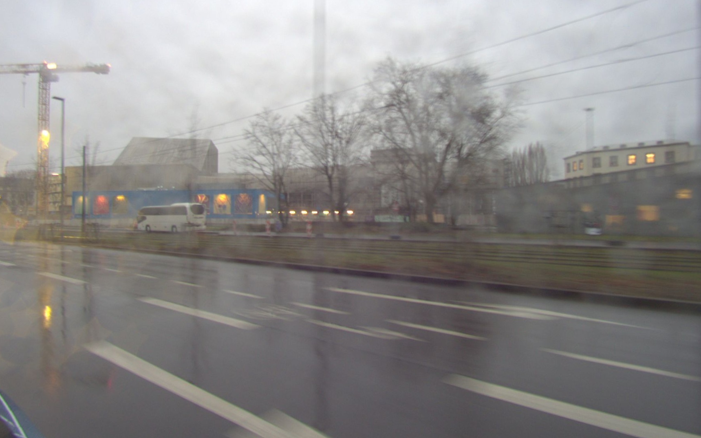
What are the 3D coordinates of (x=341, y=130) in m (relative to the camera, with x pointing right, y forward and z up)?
(-1.08, 46.06, 9.76)

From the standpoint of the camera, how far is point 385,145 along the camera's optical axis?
52991 millimetres

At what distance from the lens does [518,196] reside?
40.1m

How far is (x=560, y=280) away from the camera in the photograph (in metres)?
8.22

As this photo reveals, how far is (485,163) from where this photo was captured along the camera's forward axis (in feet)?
113

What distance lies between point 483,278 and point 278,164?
144 ft

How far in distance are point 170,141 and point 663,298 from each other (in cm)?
1566

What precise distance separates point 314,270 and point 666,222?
33934 mm

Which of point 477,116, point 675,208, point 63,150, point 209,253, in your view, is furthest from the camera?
point 675,208

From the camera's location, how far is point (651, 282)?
7.79 m

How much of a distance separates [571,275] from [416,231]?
33855 millimetres

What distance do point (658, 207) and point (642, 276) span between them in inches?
1188

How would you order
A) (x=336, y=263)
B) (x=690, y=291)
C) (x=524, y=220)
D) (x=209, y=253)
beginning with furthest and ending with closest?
(x=524, y=220) > (x=209, y=253) > (x=336, y=263) > (x=690, y=291)

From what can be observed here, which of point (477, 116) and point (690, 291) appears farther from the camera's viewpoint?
point (477, 116)

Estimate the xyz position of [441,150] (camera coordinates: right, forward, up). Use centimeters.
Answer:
(874, 3987, 650)

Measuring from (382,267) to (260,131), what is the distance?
43.3 metres

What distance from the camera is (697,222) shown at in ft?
104

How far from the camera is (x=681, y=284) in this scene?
7.84m

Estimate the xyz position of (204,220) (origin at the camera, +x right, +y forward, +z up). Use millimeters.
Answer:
(-18066, 49449, -203)

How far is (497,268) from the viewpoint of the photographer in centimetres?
992

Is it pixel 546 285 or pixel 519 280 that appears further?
pixel 519 280

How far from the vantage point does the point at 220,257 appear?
43.9 feet

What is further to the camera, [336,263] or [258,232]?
[258,232]
